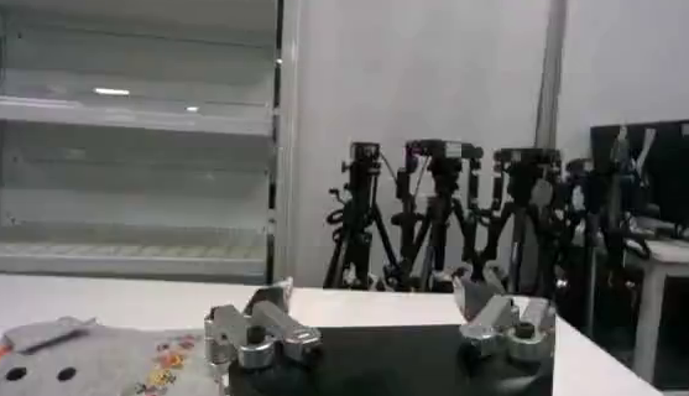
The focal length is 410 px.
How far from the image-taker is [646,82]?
1761 millimetres

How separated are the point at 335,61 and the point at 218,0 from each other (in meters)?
0.583

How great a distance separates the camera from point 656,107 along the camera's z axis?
5.824ft

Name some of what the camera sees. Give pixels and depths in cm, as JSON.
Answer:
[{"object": "shirt", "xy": [85, 373], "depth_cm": 39.1}]

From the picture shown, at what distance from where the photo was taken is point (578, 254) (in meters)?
1.300

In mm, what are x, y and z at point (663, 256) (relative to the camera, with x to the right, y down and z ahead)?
(956, 175, 1160)

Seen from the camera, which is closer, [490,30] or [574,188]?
[574,188]

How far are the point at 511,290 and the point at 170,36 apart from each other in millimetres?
1373

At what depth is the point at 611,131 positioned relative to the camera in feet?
5.376

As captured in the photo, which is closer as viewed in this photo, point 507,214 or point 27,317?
point 27,317

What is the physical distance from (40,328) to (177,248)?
2.345ft

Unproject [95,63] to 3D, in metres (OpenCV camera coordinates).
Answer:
(-0.818, -0.442, 1.395)

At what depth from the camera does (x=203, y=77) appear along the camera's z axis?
143.4 centimetres

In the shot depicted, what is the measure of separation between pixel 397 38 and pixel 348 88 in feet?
0.948

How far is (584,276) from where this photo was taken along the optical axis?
126.7 cm

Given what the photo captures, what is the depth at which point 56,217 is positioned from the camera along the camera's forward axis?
4.585 feet

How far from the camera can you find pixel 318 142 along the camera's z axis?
1.645 meters

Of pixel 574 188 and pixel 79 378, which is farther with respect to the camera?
pixel 574 188
